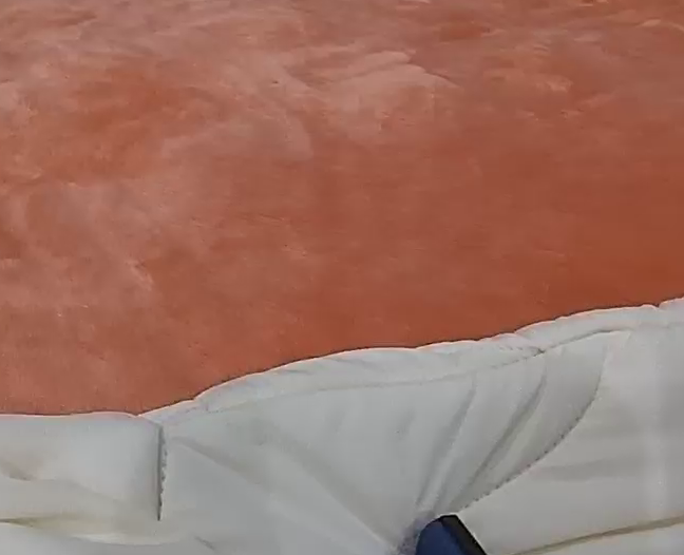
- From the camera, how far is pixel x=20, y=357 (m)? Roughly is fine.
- 0.13 m
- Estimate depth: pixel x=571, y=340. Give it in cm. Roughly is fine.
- 14 cm
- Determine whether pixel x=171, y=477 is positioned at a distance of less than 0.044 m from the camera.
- no
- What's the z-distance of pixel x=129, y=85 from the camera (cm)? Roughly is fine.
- 23 cm
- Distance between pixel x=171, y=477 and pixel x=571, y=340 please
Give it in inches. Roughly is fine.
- 3 in
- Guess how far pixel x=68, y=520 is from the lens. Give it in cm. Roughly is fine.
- 9 cm
